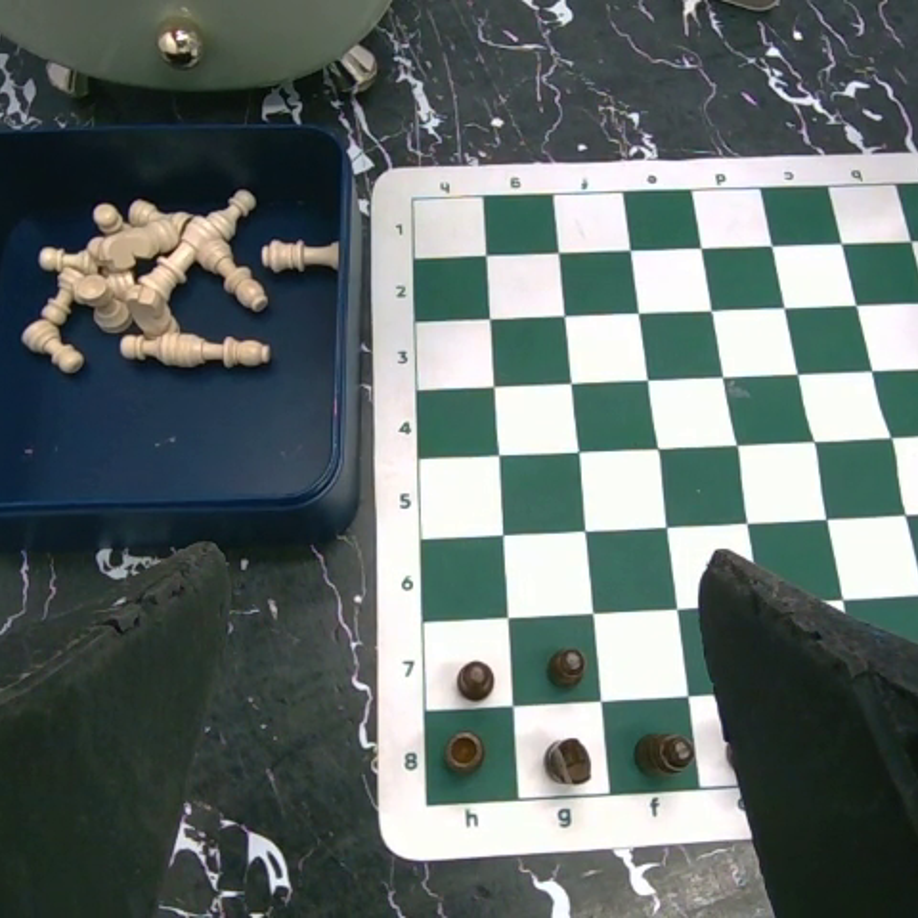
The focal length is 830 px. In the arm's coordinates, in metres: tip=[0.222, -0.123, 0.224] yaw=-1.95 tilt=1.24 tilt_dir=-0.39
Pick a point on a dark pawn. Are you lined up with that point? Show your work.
Dark pawn: at (475, 679)
Spot straight below the gripper: (456, 688)
Gap right in the picture ≈ 0.008 m
Gap up in the picture ≈ 0.002 m
Picture right, in the arm's axes = (cos(yaw), sin(yaw)) = (cos(-1.95), sin(-1.95)) = (-0.370, -0.929)
Picture up, in the arm's axes = (-sin(yaw), cos(yaw)) = (0.929, -0.370)
Move = gap right × picture right + gap up × picture up = 0.008 × (-0.370, -0.929) + 0.002 × (0.929, -0.370) = (-0.001, -0.008) m
New position = tip + move = (0.222, -0.123) + (-0.001, -0.008) = (0.221, -0.131) m
Length of the move = √((-0.001)² + (-0.008)²) = 0.008 m
Lined up (within 0.02 m)? 0.008 < 0.02, so yes
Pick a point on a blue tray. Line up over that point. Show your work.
Blue tray: at (132, 454)
Spot straight below the gripper: (456, 688)
Gap right in the picture ≈ -0.150 m
Gap up in the picture ≈ 0.105 m
Picture right, in the arm's axes = (cos(yaw), sin(yaw)) = (cos(-1.95), sin(-1.95)) = (-0.370, -0.929)
Picture up, in the arm's axes = (-sin(yaw), cos(yaw)) = (0.929, -0.370)
Move = gap right × picture right + gap up × picture up = -0.150 × (-0.370, -0.929) + 0.105 × (0.929, -0.370) = (0.153, 0.101) m
New position = tip + move = (0.222, -0.123) + (0.153, 0.101) = (0.375, -0.022) m
Length of the move = √(0.153² + 0.101²) = 0.183 m
Lined up before the move (within 0.02 m)? 0.183 ≥ 0.02, so no
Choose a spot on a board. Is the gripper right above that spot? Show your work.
Board: at (712, 354)
Spot straight below the gripper: (456, 688)
Gap right in the picture ≈ 0.123 m
Gap up in the picture ≈ 0.158 m
Picture right, in the arm's axes = (cos(yaw), sin(yaw)) = (cos(-1.95), sin(-1.95)) = (-0.370, -0.929)
Picture up, in the arm's axes = (-sin(yaw), cos(yaw)) = (0.929, -0.370)
Move = gap right × picture right + gap up × picture up = 0.123 × (-0.370, -0.929) + 0.158 × (0.929, -0.370) = (0.101, -0.173) m
New position = tip + move = (0.222, -0.123) + (0.101, -0.173) = (0.323, -0.296) m
Length of the move = √(0.101² + (-0.173)²) = 0.200 m
Lined up (within 0.02 m)? 0.200 ≥ 0.02, so no
